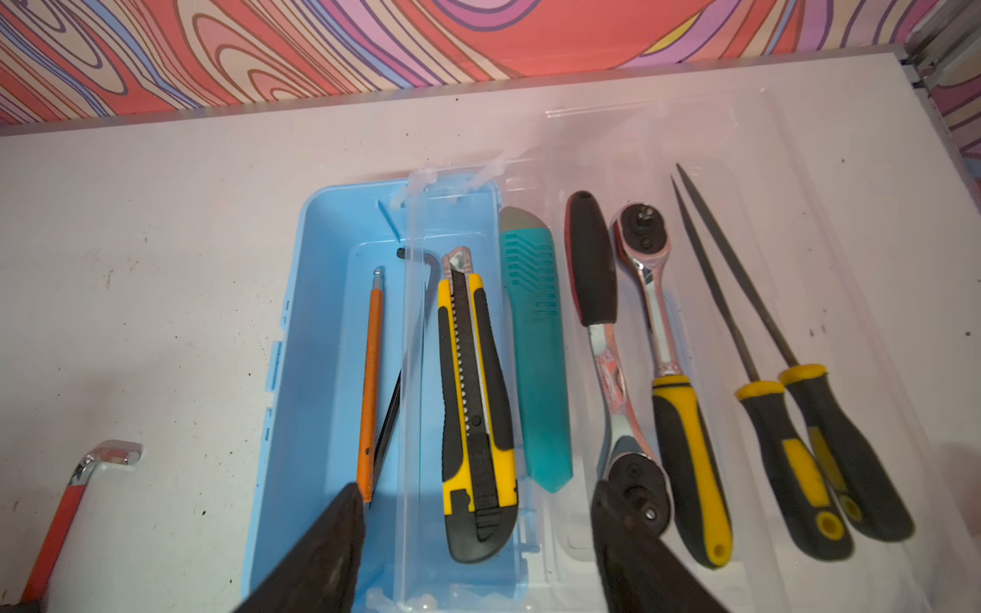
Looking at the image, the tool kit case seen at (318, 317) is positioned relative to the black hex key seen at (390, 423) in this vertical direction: up.
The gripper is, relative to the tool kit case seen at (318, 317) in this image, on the right.
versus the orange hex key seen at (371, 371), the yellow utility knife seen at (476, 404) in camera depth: closer
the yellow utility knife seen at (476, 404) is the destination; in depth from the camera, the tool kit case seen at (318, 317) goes closer
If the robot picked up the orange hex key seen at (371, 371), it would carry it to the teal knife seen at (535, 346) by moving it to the right in the frame.
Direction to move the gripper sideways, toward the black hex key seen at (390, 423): left.
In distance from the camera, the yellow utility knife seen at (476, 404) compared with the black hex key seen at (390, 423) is closer.
